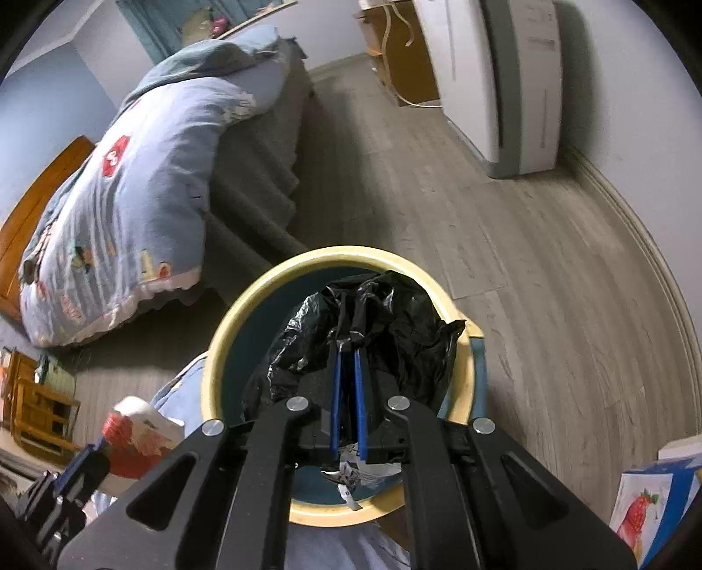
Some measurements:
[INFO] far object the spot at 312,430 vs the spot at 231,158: spot at 231,158
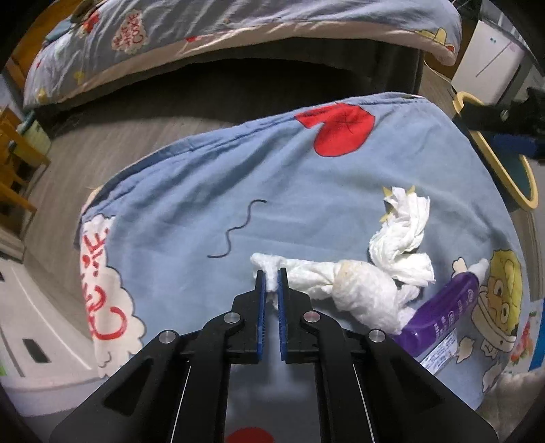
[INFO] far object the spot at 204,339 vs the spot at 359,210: spot at 359,210
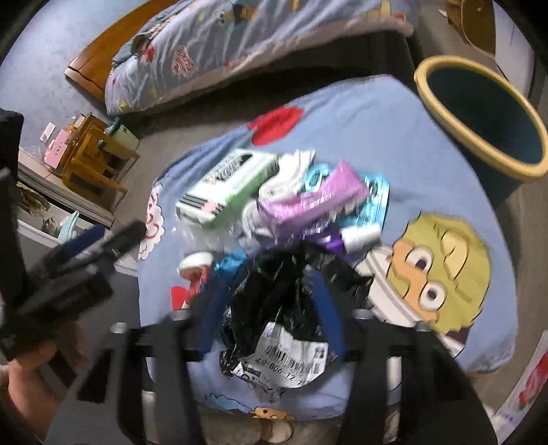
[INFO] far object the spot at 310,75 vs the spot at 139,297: spot at 310,75
